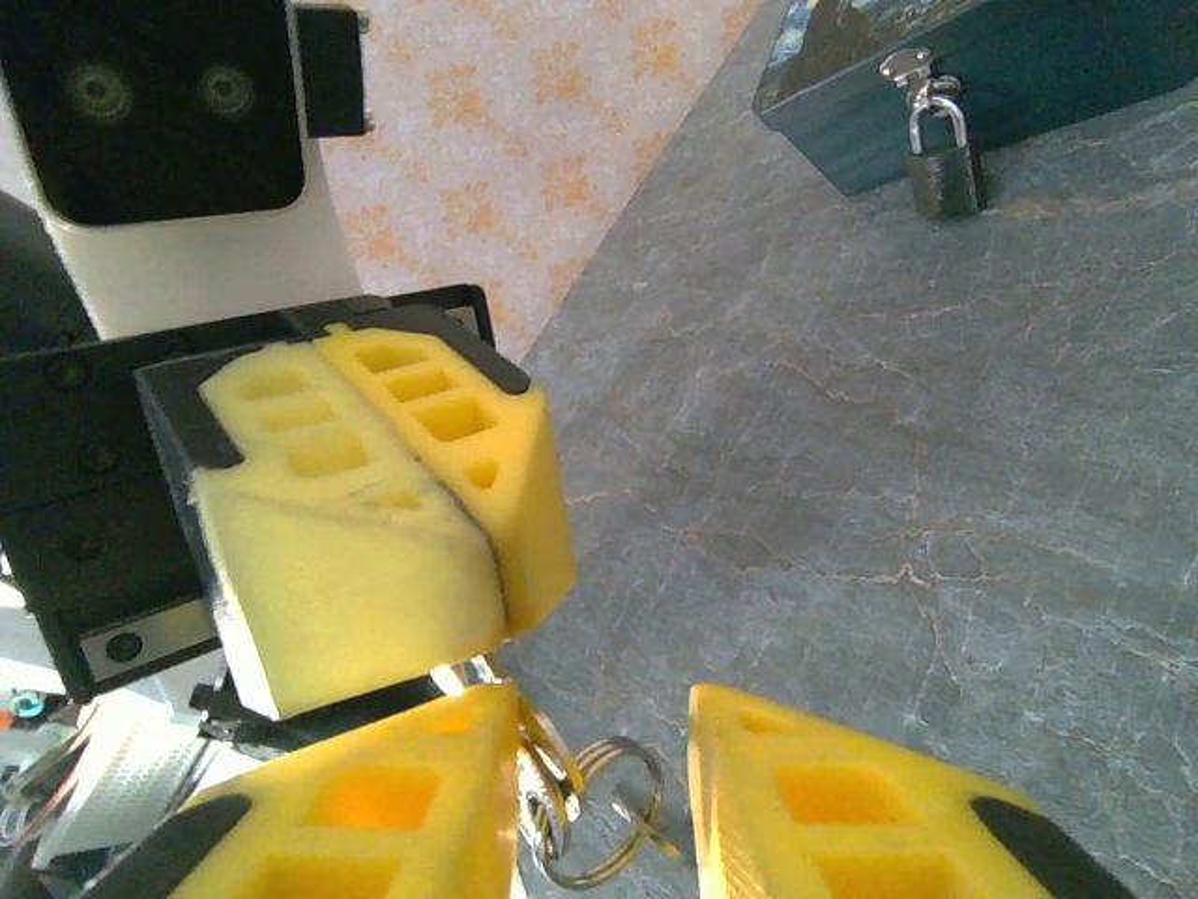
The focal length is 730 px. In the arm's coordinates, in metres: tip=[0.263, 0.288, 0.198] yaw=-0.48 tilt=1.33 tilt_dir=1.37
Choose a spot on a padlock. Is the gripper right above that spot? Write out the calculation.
Padlock: at (940, 160)
Where the gripper would land: (609, 718)
Gap right in the image ≈ 0.056 m
Gap up in the image ≈ 0.268 m
Image right, in the arm's axes = (cos(yaw), sin(yaw)) = (cos(-0.48), sin(-0.48)) = (0.887, -0.462)
Image up, in the arm's axes = (-sin(yaw), cos(yaw)) = (0.462, 0.887)
Move = gap right * image right + gap up * image up = 0.056 * (0.887, -0.462) + 0.268 * (0.462, 0.887) = (0.173, 0.212) m
Goal = tip + move = (0.263, 0.288) + (0.173, 0.212) = (0.436, 0.500) m
Distance to move = sqrt(0.173^2 + 0.212^2) = 0.274 m
Lined up (within 0.02 m)? 0.274 >= 0.02, so no
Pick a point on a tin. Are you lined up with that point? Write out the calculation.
Tin: at (1058, 75)
Where the gripper would land: (609, 718)
Gap right in the image ≈ 0.105 m
Gap up in the image ≈ 0.264 m
Image right, in the arm's axes = (cos(yaw), sin(yaw)) = (cos(-0.48), sin(-0.48)) = (0.887, -0.462)
Image up, in the arm's axes = (-sin(yaw), cos(yaw)) = (0.462, 0.887)
Move = gap right * image right + gap up * image up = 0.105 * (0.887, -0.462) + 0.264 * (0.462, 0.887) = (0.215, 0.186) m
Goal = tip + move = (0.263, 0.288) + (0.215, 0.186) = (0.478, 0.474) m
Distance to move = sqrt(0.215^2 + 0.186^2) = 0.284 m
Lined up (within 0.02 m)? 0.284 >= 0.02, so no
